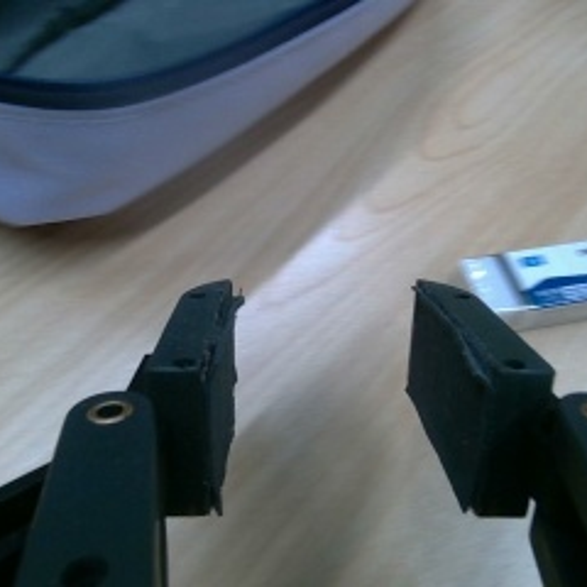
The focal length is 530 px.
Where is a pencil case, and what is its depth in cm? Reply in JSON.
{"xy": [45, 103], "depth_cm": 10.6}
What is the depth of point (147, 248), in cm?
14.8
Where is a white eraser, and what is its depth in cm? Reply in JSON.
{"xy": [553, 284], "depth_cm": 13.3}
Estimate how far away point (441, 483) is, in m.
0.114
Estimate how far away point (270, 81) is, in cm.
13.6
